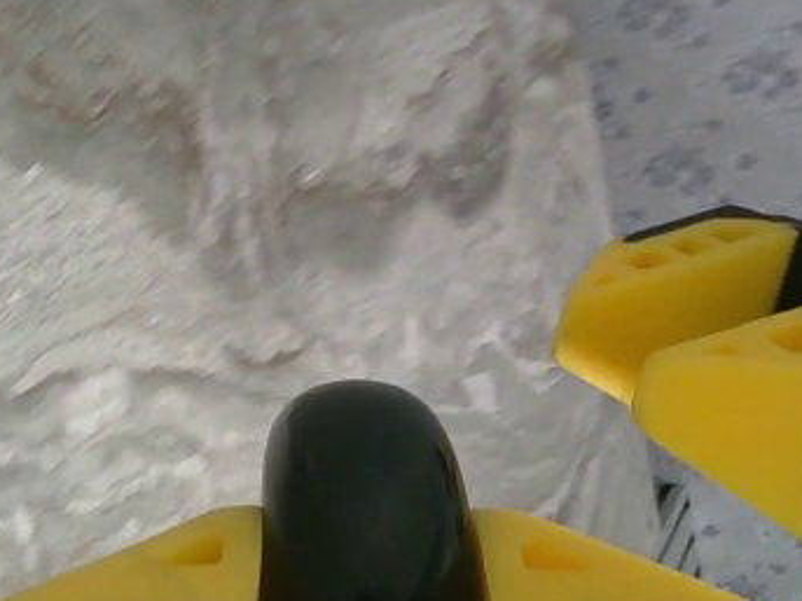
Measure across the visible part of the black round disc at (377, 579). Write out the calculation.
Physical size ≈ 1.9 cm
Endpoints: (263, 579), (482, 579)
Apparent size = 482 − 263 = 219 px
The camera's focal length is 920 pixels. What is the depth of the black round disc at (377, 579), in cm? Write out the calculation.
Depth = focal length × physical size / apparent size = 920 × 1.9 / 219 = 8.0 cm
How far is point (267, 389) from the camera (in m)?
0.312
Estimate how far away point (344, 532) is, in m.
0.079
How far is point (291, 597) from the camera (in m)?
0.076
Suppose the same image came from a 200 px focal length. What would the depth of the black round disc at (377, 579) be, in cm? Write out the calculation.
Depth = focal length × physical size / apparent size = 200 × 1.9 / 219 = 1.7 cm
